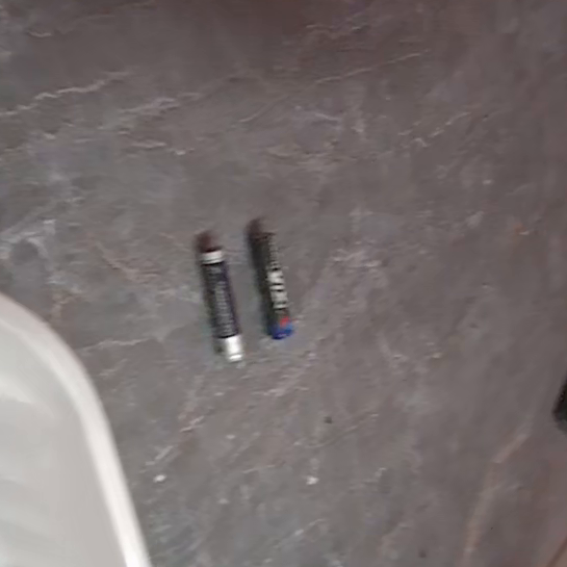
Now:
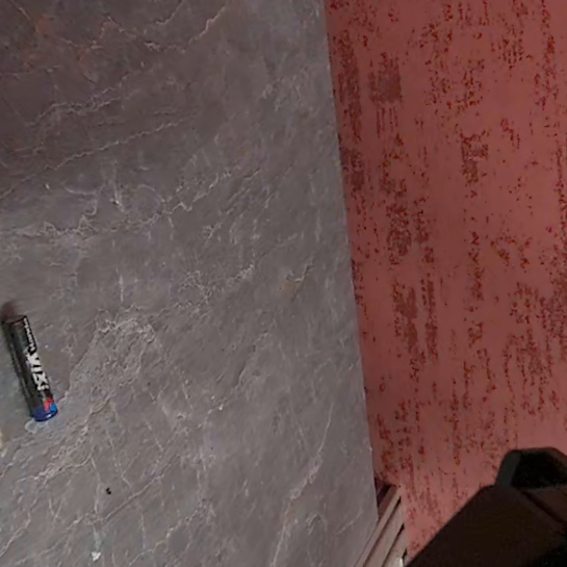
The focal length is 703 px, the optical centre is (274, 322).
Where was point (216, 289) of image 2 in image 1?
[444, 233]
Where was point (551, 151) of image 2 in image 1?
out of view
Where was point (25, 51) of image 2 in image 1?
out of view
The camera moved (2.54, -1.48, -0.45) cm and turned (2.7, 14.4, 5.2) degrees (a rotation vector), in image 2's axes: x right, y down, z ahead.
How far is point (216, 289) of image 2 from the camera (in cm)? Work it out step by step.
In image 1: (444, 233)
Lens distortion: small
Without the rotation = (444, 233) rotated by (-2.7, -14.4, -5.2) degrees = (257, 262)
Disparity in x = 257 − 216 = 41 px
Pixels from centre = 257 − 274 = -17 px
Depth = (focal length × move right − pixels from centre × move ahead) / disparity = (703 × 2.54 − (-17) × (-0.45)) / 41 = (1785.62 − 7.65) / 41 = 1777.97 / 41 = 43.4 cm
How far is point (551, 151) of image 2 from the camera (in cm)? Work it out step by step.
In image 1: out of view, so can't triangulate
Estimated depth ≈ 61.5 cm
